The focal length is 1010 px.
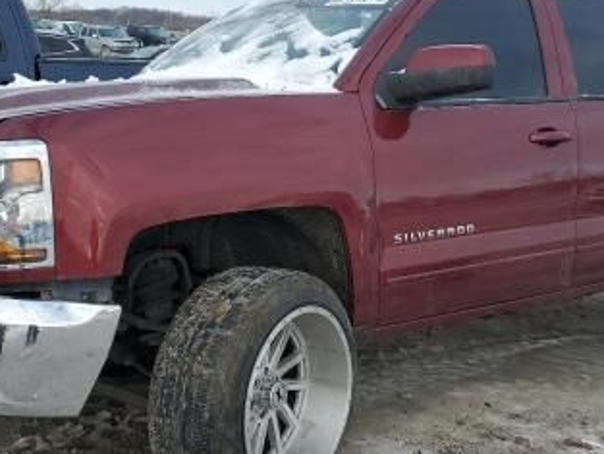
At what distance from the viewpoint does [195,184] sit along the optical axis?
10.1ft

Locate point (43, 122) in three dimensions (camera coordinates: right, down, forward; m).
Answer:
(-0.73, -0.29, 2.89)

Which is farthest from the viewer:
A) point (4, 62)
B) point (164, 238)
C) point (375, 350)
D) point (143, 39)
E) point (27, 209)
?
point (143, 39)

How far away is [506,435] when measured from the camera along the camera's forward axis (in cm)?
413

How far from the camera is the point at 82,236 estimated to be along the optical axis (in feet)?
9.37

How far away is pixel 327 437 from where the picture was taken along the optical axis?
136 inches

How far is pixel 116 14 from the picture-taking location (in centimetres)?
5846

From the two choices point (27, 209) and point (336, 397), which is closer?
point (27, 209)

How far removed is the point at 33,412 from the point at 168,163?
0.82m

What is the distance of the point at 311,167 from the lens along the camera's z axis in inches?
134

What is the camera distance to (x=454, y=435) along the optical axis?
162 inches

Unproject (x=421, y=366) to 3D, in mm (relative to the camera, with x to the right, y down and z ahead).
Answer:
(606, 704, 5071)

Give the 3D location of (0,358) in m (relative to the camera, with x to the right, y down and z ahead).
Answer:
(-0.82, 0.36, 2.75)

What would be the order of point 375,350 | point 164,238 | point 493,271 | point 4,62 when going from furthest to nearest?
1. point 4,62
2. point 375,350
3. point 493,271
4. point 164,238

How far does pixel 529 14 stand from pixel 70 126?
2315 millimetres

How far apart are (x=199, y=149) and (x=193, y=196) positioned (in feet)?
0.49

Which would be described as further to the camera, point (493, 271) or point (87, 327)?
point (493, 271)

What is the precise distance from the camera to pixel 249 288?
3154 millimetres

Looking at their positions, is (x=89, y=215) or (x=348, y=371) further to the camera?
(x=348, y=371)

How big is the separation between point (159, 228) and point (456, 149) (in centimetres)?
122

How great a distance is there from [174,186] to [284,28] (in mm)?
1441

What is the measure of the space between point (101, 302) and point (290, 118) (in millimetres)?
909

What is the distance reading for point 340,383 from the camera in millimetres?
3488
